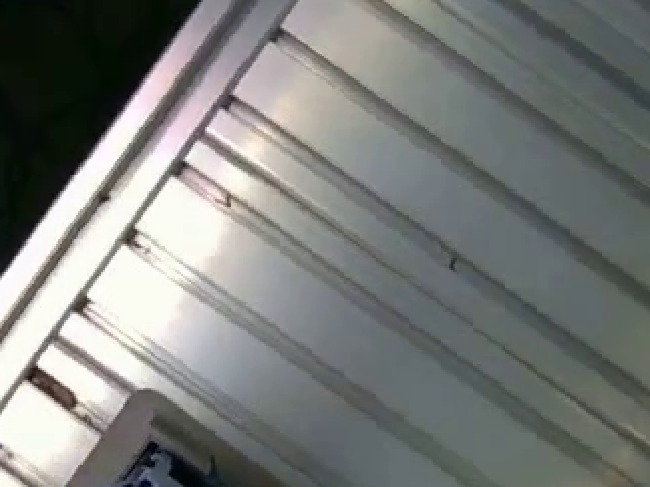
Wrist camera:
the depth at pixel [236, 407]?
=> Pixel [236, 407] sits about 37 cm away.
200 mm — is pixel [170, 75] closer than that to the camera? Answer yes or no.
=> no
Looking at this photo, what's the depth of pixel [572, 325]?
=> Approximately 40 cm.
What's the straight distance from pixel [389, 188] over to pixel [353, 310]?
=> Somewhere around 6 cm.
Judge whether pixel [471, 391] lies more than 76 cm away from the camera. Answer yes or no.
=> no
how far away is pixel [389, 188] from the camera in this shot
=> About 39 cm.
